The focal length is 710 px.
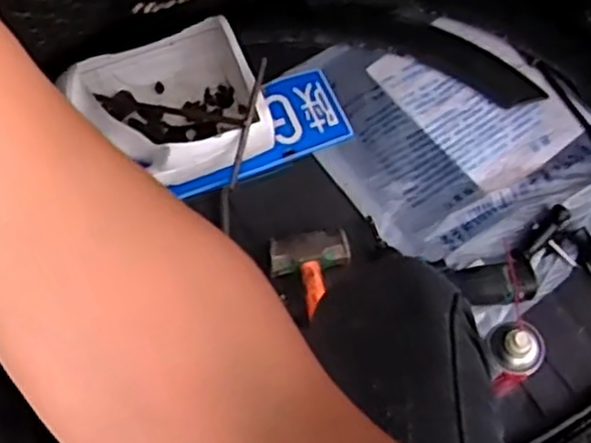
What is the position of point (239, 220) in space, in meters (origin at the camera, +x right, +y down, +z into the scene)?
(-0.079, -0.001, 1.016)

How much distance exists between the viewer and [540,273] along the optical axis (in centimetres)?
97.1

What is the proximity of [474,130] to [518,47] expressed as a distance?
6.38 inches

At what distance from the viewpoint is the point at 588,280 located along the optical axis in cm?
97.5

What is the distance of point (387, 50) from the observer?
3.710ft

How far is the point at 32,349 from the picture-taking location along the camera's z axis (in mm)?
242

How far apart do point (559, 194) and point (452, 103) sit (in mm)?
213

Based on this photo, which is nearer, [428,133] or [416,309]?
[416,309]

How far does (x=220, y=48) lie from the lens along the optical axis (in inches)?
43.12

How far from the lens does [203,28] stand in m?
1.08

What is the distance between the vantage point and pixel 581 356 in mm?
935

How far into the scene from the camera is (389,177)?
104.9 cm

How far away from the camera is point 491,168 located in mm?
1063

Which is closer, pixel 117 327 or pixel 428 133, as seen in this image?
pixel 117 327

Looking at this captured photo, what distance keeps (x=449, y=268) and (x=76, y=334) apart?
795mm

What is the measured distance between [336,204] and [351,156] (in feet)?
0.25

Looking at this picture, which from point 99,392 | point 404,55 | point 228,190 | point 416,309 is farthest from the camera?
point 404,55

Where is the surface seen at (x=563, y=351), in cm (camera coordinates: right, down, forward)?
(35.7, 17.3, 93.7)

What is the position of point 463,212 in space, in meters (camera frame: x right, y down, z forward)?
(0.241, -0.012, 1.018)

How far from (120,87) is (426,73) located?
18.49 inches

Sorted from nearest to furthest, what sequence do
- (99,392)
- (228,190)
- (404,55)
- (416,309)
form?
(99,392), (416,309), (228,190), (404,55)

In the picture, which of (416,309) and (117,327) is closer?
(117,327)

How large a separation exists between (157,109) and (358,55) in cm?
32.3
